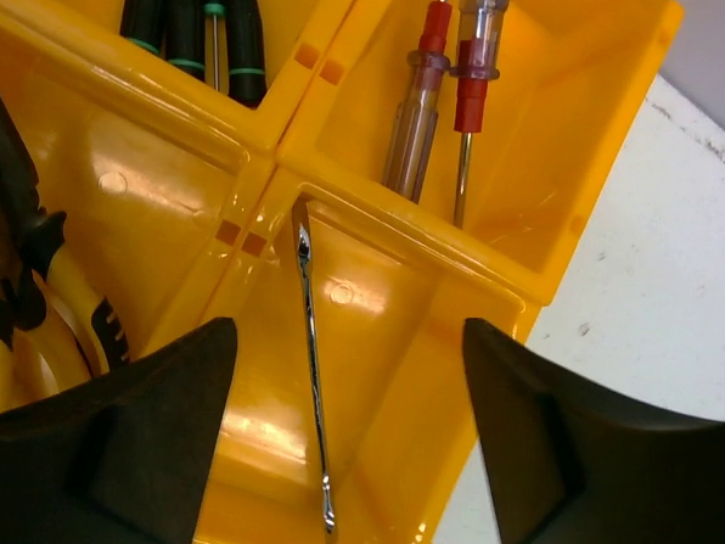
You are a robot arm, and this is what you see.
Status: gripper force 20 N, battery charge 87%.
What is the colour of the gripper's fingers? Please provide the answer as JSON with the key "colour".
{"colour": "black"}
Tell me how far into the scene the point at x=178, y=197 sits, measured from the camera. Say it as you would aloud.
twenty-two centimetres
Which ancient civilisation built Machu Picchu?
The Inca civilisation
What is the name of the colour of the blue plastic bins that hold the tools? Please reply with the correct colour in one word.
Yellow
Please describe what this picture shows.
The picture shows yellow-orange plastic bins holding various hand tools, viewed from above between two dark gripper fingers, with a pale surface to the right.
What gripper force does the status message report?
The reported gripper force is 20 N.
Which one is less deep in the scene, the yellow tray seen at x=583, y=123 or the point at x=543, y=360?
the point at x=543, y=360
